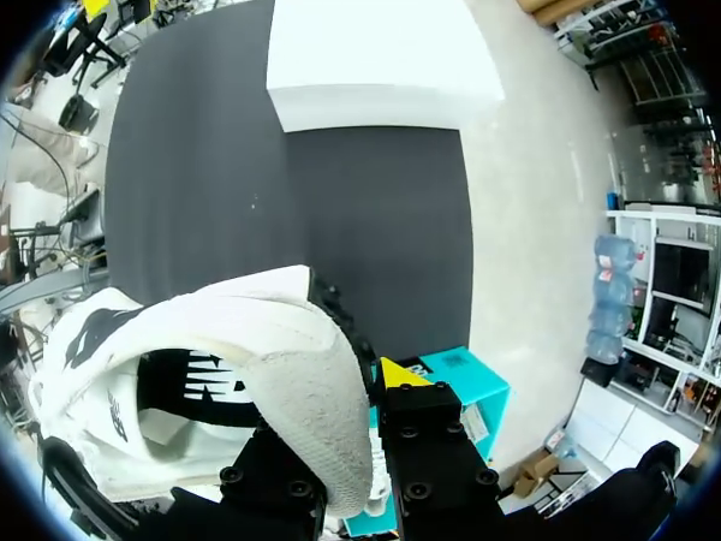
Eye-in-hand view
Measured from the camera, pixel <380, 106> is 29 cm away.
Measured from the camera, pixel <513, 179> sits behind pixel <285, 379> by 119 cm.
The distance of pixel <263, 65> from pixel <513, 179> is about 145 cm.
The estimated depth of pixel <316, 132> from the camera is 36 cm.
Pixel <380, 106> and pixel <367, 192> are 14 cm apart.
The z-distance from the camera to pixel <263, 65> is 32 cm.
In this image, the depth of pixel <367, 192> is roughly 38 cm.
